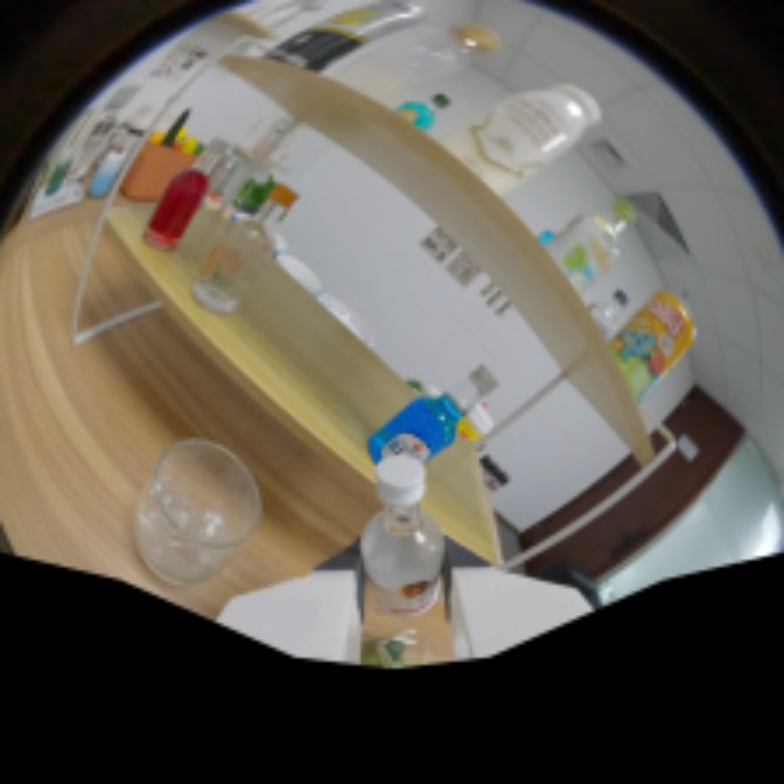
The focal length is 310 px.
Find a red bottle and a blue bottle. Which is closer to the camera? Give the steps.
Red bottle: pixel (187, 190), depth ~ 14.2 cm
Blue bottle: pixel (421, 428), depth ~ 19.6 cm
Comparison: 14.2 < 19.6
Closer to the camera: red bottle
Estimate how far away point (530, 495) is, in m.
2.525
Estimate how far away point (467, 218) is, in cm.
17.0
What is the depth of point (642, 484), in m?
1.923
